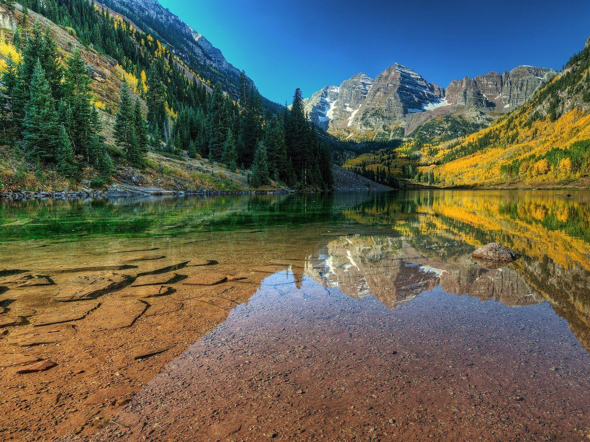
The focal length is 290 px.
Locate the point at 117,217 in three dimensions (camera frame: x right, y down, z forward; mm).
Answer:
(-13756, -310, 23969)

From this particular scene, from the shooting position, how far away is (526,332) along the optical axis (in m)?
5.37

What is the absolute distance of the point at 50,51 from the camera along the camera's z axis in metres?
61.6

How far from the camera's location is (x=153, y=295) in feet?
24.6

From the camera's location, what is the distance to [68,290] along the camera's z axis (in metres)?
7.85

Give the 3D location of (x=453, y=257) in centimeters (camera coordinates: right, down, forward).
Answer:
(638, 146, 1147)

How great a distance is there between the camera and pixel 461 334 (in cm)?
539

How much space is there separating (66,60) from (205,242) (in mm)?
90992

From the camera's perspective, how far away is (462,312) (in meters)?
6.51

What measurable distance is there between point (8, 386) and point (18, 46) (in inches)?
3934

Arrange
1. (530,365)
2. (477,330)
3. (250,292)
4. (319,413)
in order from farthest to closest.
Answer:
(250,292)
(477,330)
(530,365)
(319,413)

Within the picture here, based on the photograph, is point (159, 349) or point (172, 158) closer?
point (159, 349)

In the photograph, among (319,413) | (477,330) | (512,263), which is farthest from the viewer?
(512,263)

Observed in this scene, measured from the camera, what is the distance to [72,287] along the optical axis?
8005 millimetres

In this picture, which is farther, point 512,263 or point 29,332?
point 512,263

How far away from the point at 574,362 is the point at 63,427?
6921mm

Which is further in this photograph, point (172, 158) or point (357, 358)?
point (172, 158)

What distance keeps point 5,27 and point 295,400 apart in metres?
120

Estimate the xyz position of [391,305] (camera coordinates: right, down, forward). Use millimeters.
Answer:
(2361, 2054, 7025)

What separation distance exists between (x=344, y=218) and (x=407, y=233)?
854cm

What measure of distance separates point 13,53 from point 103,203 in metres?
63.8

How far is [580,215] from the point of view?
79.6 ft

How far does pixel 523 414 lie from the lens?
3.32m
